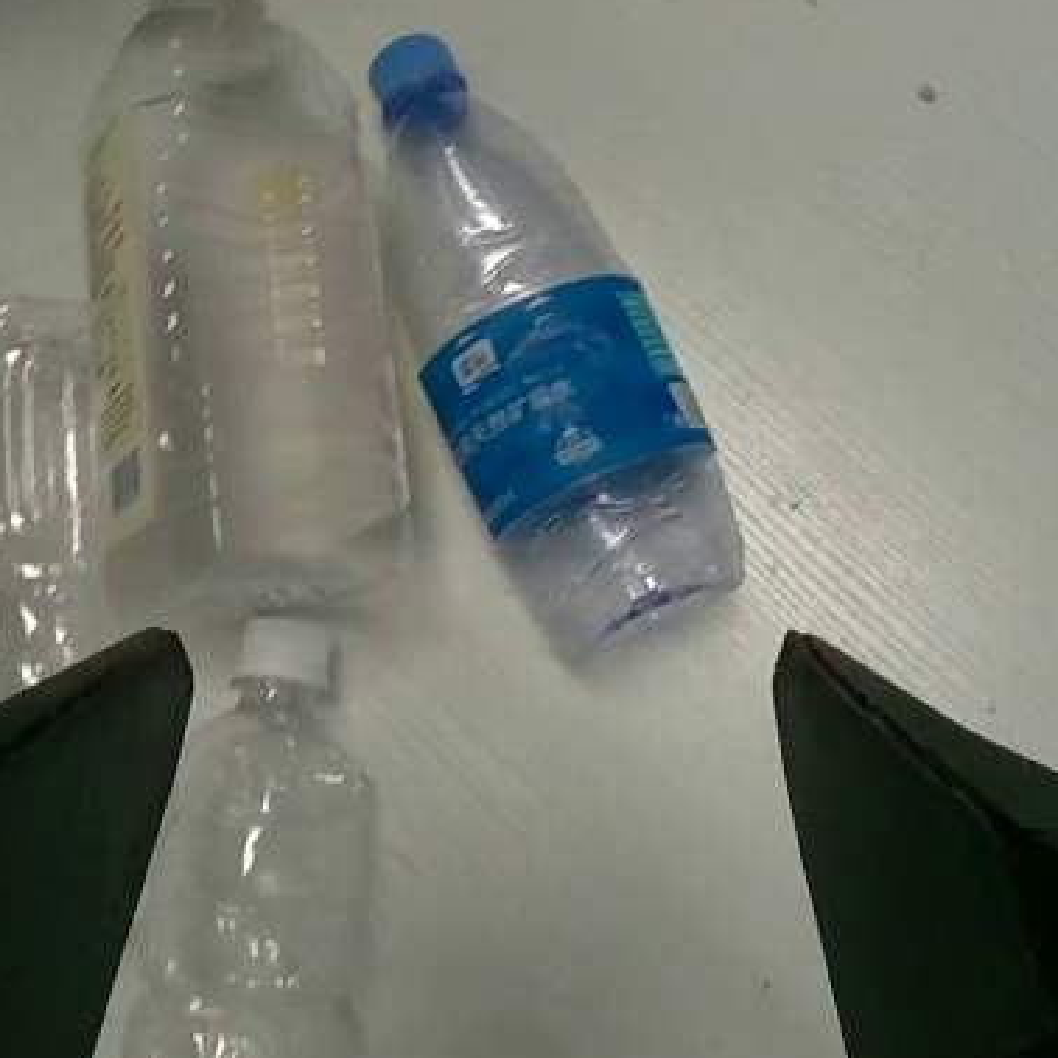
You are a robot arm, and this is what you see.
For the blue-capped bottle at 566,407, is its width over 38 millimetres?
1) Yes 2) No
Answer: 1
How far would I have to move to get from the white-capped plain bottle at 250,426 to the blue-capped bottle at 566,407 in a straight line?
1) 60 millimetres 2) 95 millimetres
Answer: 2
